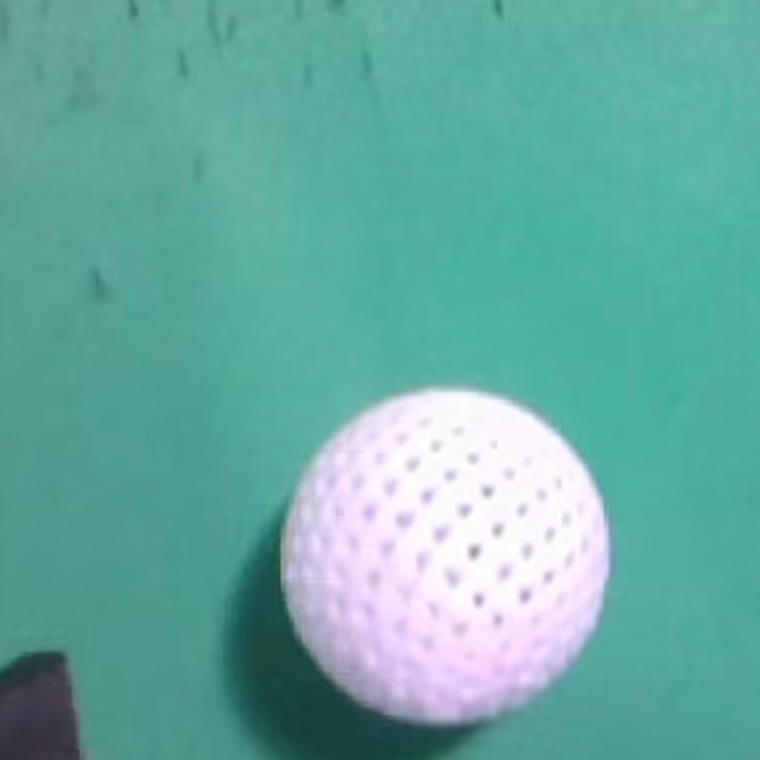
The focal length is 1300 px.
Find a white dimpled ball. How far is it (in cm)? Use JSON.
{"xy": [446, 528], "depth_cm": 14.4}
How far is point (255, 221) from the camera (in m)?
0.180
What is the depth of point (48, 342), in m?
0.181
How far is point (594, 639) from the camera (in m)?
0.181
